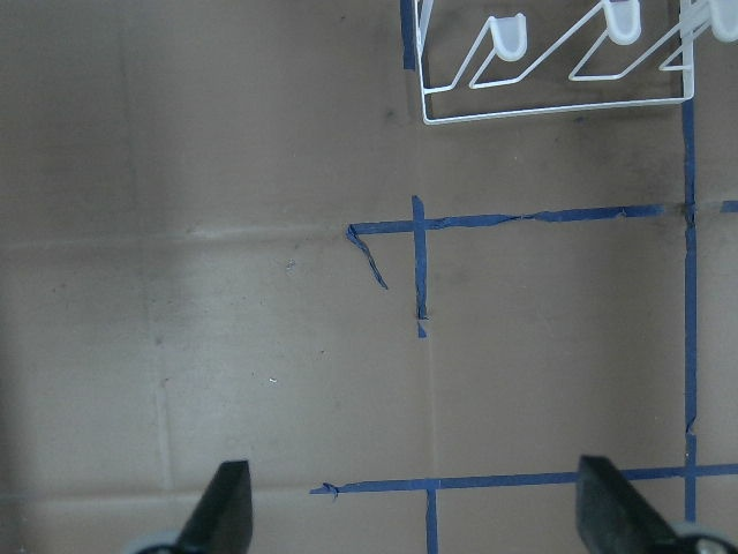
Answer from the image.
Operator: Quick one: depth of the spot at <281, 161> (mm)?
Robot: Roughly 478 millimeters.
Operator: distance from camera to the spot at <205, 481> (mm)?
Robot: Roughly 507 millimeters.
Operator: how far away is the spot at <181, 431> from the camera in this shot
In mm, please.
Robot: 503 millimeters, roughly.
